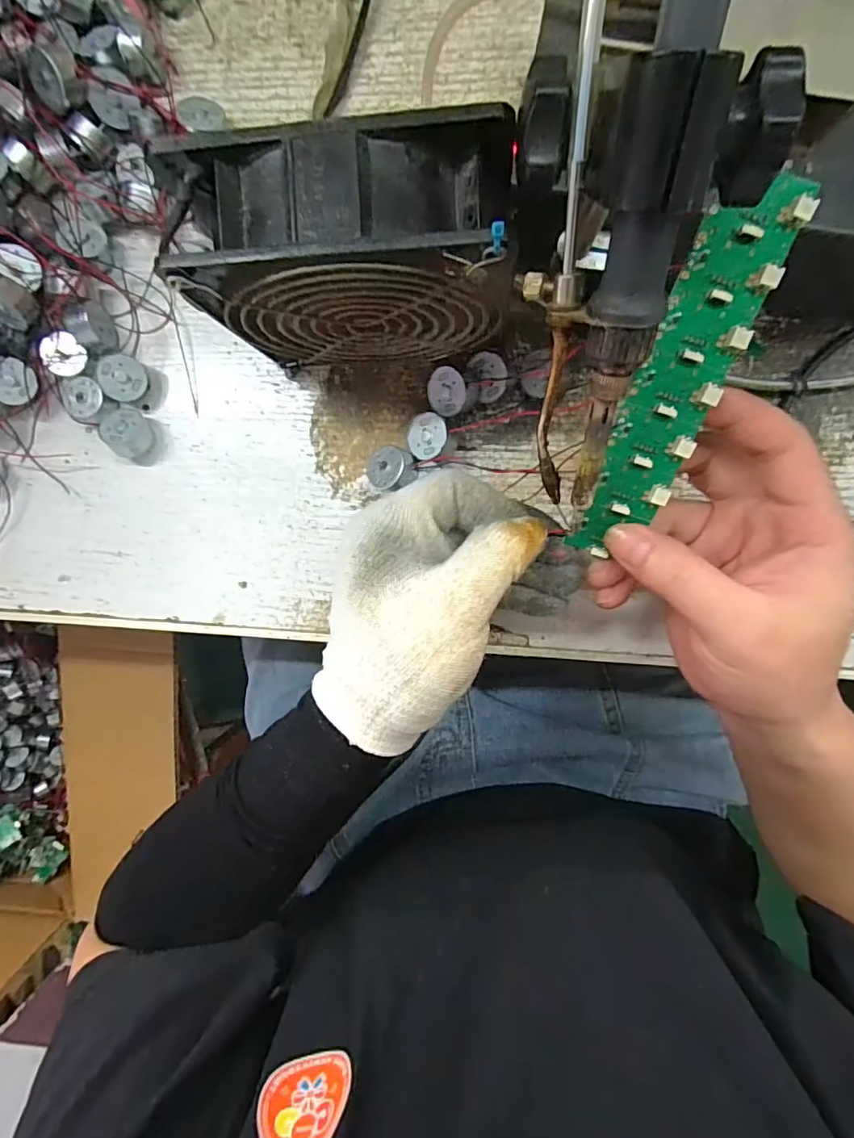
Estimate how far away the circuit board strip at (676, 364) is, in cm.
19.5
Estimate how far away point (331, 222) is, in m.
0.20
